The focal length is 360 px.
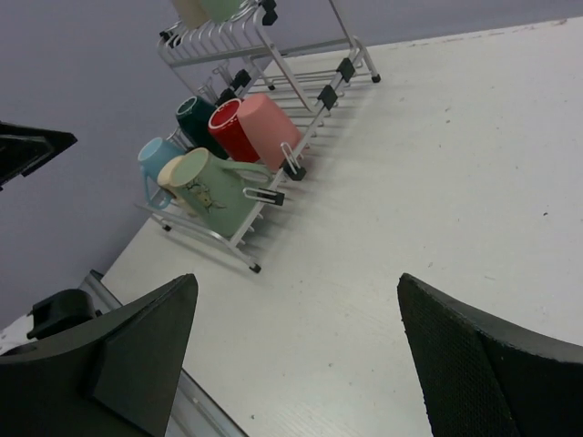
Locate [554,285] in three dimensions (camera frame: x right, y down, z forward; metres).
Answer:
(0.242, 0.058, 0.336)

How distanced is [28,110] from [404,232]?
697mm

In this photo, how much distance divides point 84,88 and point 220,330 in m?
0.556

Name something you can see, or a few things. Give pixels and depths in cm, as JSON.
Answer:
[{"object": "light blue cup", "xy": [155, 159], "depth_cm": 61.8}]

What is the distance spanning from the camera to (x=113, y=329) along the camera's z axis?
83mm

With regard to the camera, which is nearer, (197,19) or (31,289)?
(197,19)

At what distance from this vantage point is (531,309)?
33.4 centimetres

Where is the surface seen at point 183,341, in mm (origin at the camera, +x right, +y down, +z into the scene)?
(-42, 43, 131)

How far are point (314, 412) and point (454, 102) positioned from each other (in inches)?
18.37

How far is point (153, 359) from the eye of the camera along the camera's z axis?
0.344 ft

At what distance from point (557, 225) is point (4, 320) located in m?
0.932

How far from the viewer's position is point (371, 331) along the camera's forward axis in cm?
40.2

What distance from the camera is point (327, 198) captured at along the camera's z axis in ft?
1.830

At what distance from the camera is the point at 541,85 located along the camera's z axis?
18.49 inches

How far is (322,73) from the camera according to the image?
77.3 cm

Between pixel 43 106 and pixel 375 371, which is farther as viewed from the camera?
pixel 43 106

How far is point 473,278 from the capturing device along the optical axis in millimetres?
378

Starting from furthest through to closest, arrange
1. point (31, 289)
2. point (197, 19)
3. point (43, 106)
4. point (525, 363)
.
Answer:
point (31, 289)
point (43, 106)
point (197, 19)
point (525, 363)
